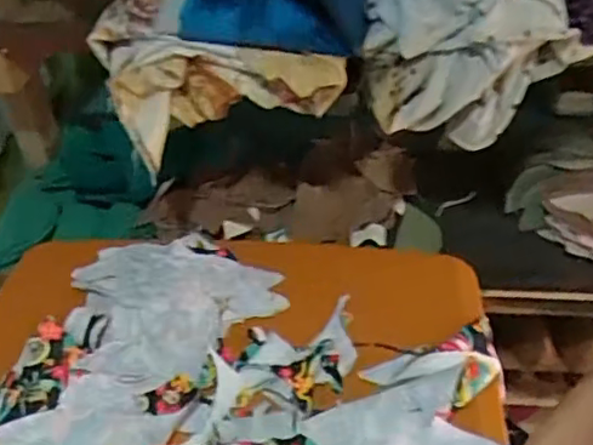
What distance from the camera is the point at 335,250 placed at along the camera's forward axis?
70.7 centimetres

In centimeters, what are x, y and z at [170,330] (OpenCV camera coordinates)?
(-11.2, 9.5, 62.9)

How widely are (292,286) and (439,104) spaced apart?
22.2 centimetres

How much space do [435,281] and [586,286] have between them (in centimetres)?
19.9

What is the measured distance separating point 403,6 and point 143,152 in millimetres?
287

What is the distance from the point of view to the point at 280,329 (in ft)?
2.202

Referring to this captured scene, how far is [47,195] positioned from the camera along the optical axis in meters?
0.923

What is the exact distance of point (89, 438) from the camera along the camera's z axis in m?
0.561

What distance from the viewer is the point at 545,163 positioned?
84.0 centimetres

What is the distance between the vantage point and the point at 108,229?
0.875m

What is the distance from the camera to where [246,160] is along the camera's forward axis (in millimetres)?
935

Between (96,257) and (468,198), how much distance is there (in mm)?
456

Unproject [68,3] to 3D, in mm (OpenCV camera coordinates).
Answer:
(-314, -302, 958)

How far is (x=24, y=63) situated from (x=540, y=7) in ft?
2.033

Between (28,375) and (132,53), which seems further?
(132,53)

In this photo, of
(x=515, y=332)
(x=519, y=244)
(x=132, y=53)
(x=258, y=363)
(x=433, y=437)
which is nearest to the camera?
(x=433, y=437)

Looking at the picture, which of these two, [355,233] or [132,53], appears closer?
[132,53]

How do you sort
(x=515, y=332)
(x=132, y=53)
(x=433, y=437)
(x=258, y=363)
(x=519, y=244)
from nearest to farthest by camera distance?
(x=433, y=437)
(x=258, y=363)
(x=132, y=53)
(x=519, y=244)
(x=515, y=332)

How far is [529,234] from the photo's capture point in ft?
2.732

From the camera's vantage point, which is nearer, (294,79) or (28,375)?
(28,375)

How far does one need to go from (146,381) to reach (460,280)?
0.313 meters

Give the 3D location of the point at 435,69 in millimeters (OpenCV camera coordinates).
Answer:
(130, -143, 656)

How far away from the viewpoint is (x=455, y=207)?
884mm
